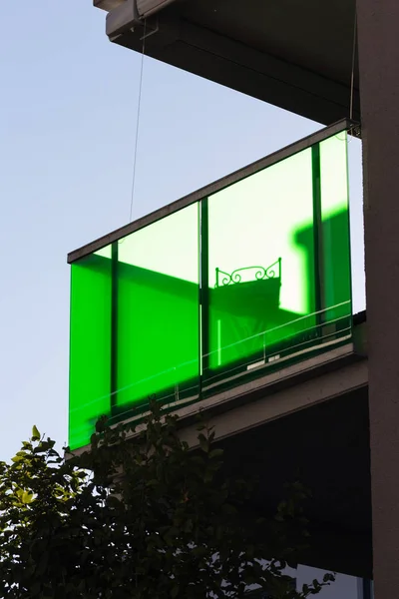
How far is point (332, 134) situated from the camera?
11375 millimetres

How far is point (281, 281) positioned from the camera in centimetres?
1174

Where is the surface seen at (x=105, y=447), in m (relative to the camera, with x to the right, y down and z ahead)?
(-0.74, 1.16, 11.09)

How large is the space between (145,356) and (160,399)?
0.49 m

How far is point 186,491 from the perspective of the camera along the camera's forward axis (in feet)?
34.6

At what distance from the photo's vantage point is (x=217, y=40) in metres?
15.1

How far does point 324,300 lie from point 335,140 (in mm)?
1294

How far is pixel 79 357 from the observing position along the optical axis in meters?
13.7

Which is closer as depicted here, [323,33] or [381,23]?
[381,23]

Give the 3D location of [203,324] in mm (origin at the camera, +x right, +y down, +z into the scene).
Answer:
(39, 224, 12453)

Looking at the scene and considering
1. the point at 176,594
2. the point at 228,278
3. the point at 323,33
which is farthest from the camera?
the point at 323,33

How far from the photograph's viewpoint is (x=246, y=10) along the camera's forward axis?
14492 mm

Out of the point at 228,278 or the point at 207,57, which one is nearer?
the point at 228,278

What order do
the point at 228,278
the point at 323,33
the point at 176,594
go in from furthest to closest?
the point at 323,33 > the point at 228,278 > the point at 176,594

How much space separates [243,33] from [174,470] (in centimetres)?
613

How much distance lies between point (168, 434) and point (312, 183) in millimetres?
2381

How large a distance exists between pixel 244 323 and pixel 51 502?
2320mm

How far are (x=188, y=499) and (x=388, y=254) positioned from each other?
2390mm

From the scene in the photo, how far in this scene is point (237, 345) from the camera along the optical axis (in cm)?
1212

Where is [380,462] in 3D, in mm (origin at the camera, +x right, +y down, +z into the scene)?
(1336, 1203, 10445)

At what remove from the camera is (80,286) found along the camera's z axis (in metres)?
13.8

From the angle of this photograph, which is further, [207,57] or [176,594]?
[207,57]

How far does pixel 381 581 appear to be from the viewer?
33.8 ft
